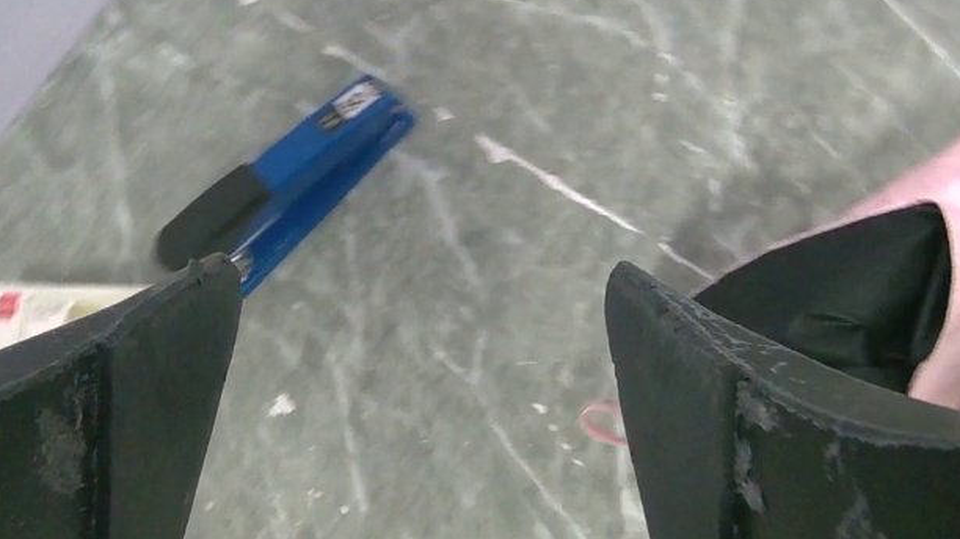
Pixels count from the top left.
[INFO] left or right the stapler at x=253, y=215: left
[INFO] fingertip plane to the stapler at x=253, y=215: 12 centimeters
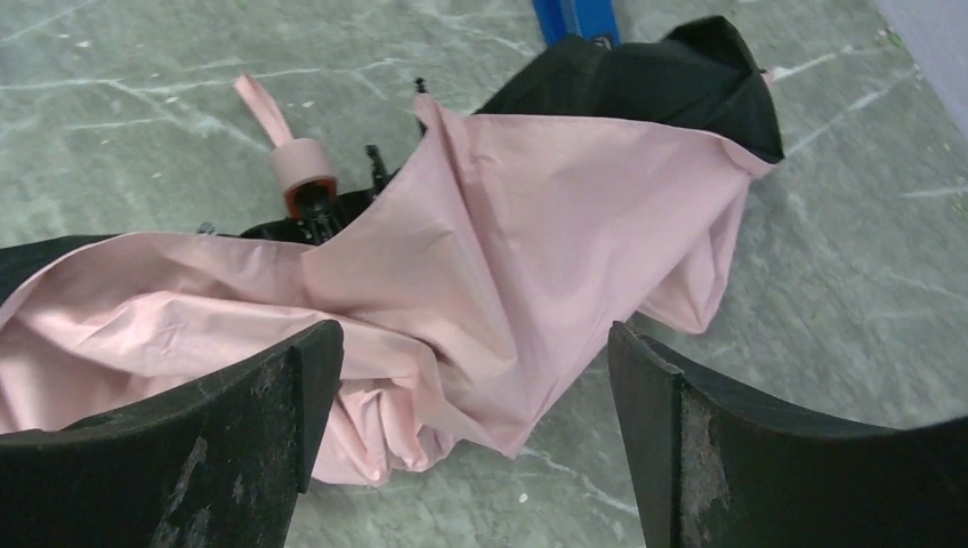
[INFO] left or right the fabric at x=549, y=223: right
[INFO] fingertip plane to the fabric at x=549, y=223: 5 centimeters
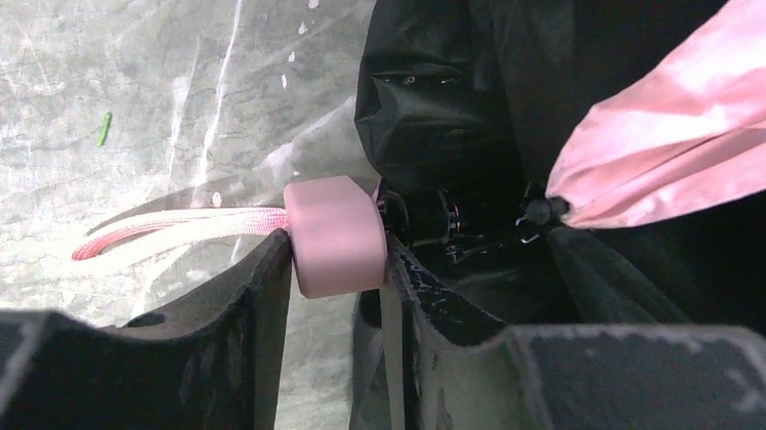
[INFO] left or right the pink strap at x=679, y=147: right
